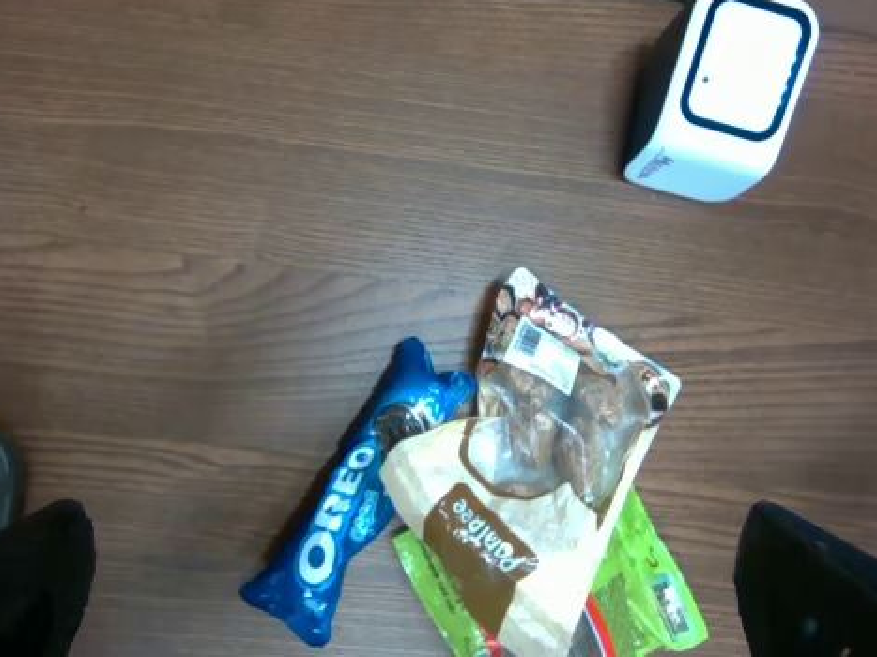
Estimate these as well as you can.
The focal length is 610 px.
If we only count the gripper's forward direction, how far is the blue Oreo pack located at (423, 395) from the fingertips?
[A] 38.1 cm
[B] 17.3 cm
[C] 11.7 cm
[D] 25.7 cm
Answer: D
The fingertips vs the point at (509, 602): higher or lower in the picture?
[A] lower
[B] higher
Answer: B
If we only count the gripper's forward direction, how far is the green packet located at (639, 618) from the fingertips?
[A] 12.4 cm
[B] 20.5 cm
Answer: B
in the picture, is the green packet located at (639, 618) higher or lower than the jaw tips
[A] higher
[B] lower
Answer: B
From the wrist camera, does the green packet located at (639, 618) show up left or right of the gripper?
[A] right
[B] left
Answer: A
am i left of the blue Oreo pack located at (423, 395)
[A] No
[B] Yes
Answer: B
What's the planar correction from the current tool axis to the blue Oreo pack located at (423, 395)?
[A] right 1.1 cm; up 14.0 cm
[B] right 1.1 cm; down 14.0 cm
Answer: B
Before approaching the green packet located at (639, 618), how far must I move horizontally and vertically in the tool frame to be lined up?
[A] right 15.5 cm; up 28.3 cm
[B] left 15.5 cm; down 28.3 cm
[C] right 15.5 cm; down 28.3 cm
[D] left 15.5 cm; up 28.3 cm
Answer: C
